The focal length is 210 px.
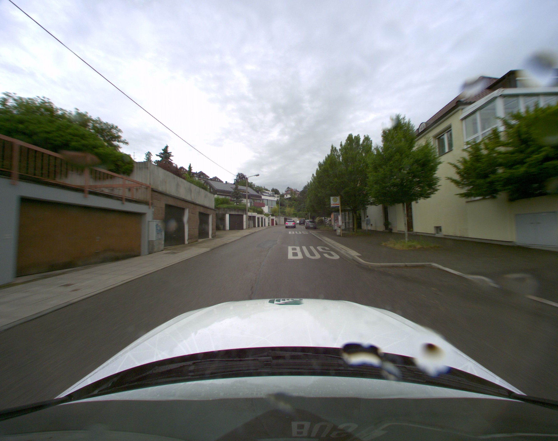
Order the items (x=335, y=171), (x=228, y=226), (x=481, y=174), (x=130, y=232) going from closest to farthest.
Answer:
(x=481, y=174) → (x=130, y=232) → (x=335, y=171) → (x=228, y=226)

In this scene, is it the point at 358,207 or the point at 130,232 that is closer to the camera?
the point at 130,232

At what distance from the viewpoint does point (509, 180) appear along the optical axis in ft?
23.6

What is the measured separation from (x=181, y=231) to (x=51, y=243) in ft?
23.5

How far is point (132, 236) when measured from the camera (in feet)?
30.3

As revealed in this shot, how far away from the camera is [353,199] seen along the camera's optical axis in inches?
646

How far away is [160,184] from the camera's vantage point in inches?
436

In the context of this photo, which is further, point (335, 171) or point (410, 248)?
point (335, 171)

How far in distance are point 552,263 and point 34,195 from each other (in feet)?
47.3

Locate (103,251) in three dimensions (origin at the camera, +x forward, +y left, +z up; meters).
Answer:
(7.79, 6.70, -1.20)

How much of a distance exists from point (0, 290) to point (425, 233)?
18638mm

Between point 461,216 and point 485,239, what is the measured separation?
171 cm

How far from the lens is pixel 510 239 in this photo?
868 cm

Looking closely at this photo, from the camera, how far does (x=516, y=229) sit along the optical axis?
8.48 metres

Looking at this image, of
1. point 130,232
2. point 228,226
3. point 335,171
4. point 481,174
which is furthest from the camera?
point 228,226

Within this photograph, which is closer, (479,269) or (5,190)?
(5,190)

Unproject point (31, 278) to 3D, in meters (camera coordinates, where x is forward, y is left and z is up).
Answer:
(5.32, 6.41, -1.49)

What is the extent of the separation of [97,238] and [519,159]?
1465 cm

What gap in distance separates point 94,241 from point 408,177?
42.9 ft

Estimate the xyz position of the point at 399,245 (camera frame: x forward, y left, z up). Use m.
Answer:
(10.30, -5.76, -1.29)

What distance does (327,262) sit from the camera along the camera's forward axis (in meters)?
7.55

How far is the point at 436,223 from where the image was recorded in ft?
42.8

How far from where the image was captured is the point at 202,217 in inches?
653
